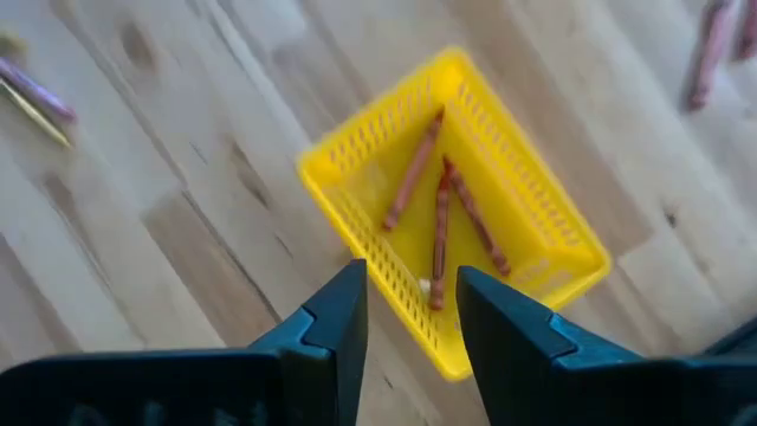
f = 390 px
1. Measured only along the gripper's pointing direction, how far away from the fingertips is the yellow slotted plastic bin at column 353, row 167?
16 centimetres or so.
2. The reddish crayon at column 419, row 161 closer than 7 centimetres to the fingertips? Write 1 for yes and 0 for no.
0
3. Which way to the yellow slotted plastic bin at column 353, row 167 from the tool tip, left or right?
For the yellow slotted plastic bin at column 353, row 167, it's left.
